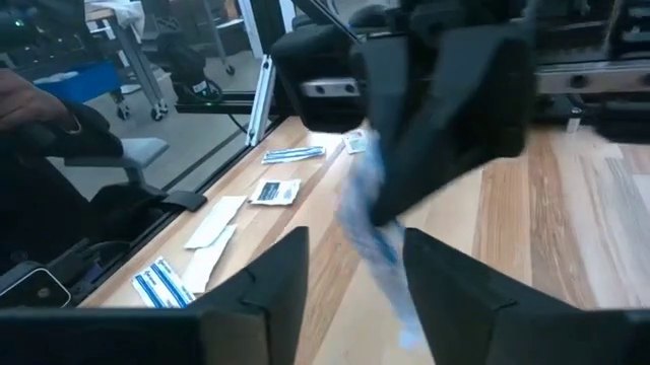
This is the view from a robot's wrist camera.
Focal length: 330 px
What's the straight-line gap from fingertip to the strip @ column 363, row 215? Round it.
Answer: 1 cm
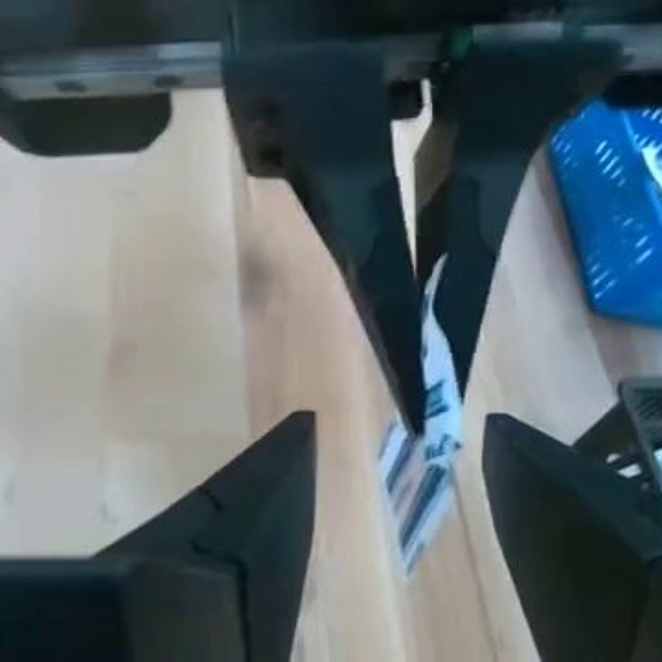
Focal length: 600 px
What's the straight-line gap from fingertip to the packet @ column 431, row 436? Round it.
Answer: 1 cm
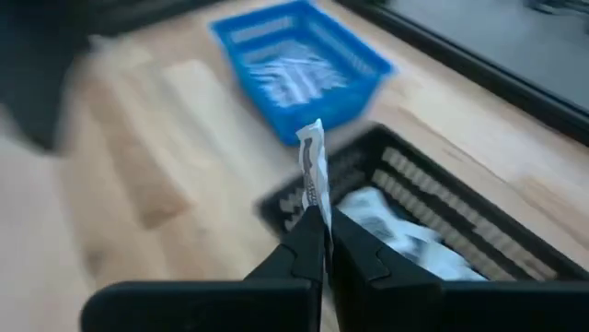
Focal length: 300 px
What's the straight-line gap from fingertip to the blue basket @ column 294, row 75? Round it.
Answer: 22 cm
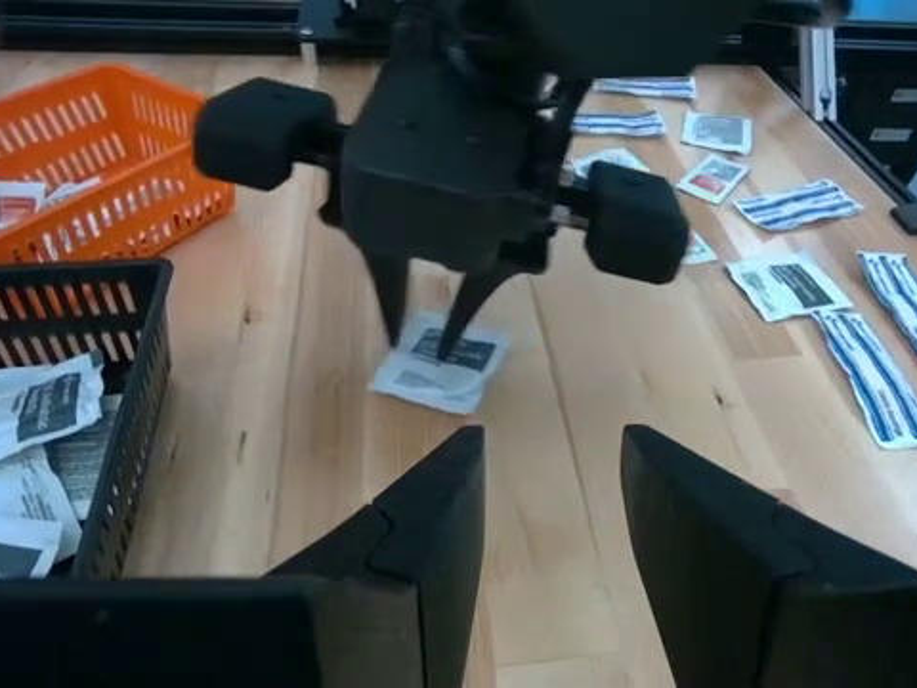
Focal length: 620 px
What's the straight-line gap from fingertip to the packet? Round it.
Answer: 18 cm
